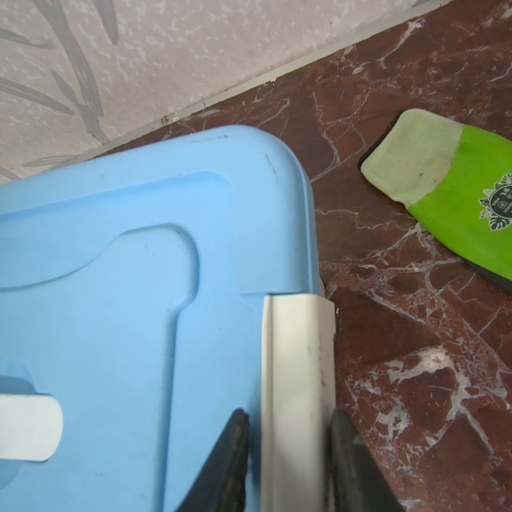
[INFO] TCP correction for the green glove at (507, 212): right by 0.179 m, up by 0.015 m
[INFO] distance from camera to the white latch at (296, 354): 0.095 m
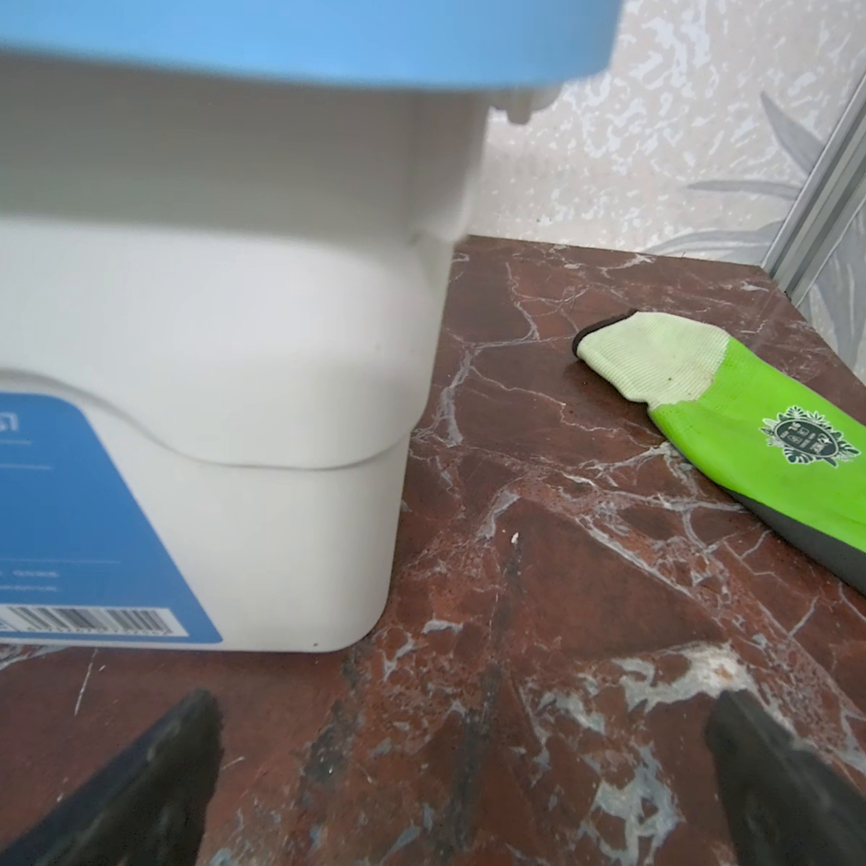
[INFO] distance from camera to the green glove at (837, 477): 0.231 m
